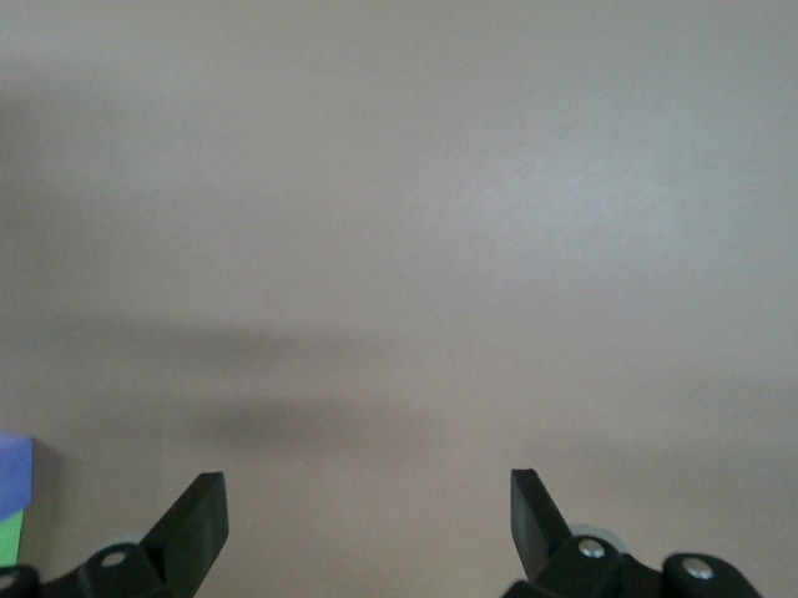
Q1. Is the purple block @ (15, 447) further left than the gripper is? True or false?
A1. True.

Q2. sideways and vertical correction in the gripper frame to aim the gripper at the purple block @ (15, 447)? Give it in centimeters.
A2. It's 30 centimeters to the left and 8 centimeters down in the gripper's frame.

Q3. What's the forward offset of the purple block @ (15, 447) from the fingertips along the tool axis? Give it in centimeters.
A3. Estimated 21 centimeters.

